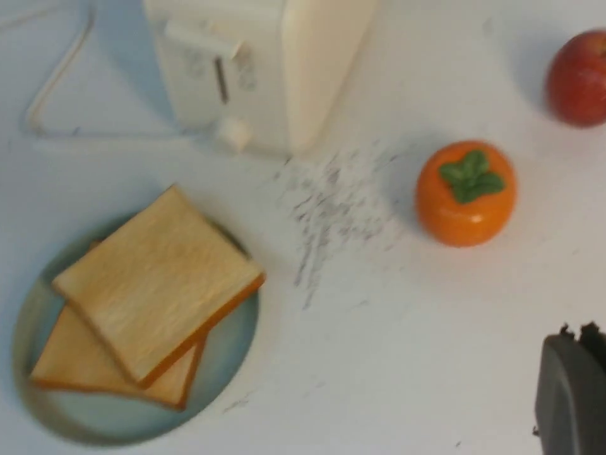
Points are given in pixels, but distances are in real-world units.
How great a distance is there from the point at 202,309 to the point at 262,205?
124 millimetres

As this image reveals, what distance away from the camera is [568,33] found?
23.01 inches

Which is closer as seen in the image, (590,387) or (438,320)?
(590,387)

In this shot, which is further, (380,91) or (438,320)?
(380,91)

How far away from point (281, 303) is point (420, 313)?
0.115 meters

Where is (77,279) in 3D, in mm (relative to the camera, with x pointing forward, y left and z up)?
(461, 173, -40)

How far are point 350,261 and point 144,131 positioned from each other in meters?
0.246

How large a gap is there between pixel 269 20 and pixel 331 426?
29.3 cm

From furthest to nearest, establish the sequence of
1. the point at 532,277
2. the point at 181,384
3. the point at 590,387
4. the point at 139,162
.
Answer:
the point at 139,162 → the point at 532,277 → the point at 181,384 → the point at 590,387

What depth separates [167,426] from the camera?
427 millimetres

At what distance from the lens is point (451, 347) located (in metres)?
0.439

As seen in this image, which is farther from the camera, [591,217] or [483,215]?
[591,217]

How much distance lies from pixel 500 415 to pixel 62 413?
0.323 metres

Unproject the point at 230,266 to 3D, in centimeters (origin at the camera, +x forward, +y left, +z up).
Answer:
(45.1, 5.6, -3.1)

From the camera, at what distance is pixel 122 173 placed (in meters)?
0.556

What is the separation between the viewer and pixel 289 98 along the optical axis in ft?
1.485

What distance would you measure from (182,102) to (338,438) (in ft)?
0.996

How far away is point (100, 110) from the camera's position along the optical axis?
1.954ft

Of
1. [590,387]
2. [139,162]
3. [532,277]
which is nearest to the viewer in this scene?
[590,387]

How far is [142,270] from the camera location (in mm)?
460

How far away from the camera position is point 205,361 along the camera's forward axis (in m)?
0.449

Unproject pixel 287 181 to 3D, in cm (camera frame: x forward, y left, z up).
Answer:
(53.4, 1.4, 4.2)

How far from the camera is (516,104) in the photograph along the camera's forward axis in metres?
0.549
